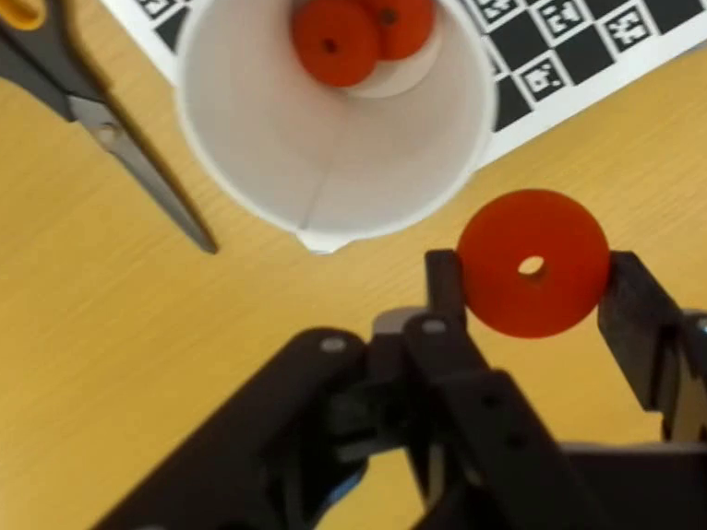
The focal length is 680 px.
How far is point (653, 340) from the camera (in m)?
0.135
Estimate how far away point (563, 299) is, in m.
0.163
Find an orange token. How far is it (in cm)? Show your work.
Location: (532, 247)
Edges: (522, 191), (548, 335)
Size in pixels = √((548 − 522)² + (335 − 191)²) = 146 px
True size ≈ 3.6 cm
Depth = focal length × true size / size in pixels = 680 × 3.6 / 146 = 16.8 cm
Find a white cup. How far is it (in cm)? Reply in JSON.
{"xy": [343, 162], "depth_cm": 24.8}
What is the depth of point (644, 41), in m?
0.283
